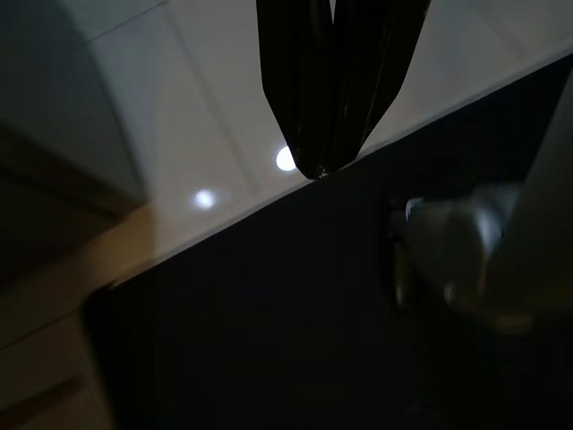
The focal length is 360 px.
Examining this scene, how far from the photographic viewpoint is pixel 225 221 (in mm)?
688

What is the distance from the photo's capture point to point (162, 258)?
2.298 ft

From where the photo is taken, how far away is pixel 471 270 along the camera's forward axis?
296mm

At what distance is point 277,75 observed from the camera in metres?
0.074

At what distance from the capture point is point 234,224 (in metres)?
0.687

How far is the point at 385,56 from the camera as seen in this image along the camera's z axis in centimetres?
7.1

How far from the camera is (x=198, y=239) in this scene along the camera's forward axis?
0.692 metres

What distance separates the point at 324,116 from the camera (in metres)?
0.080

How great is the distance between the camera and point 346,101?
7.7 cm
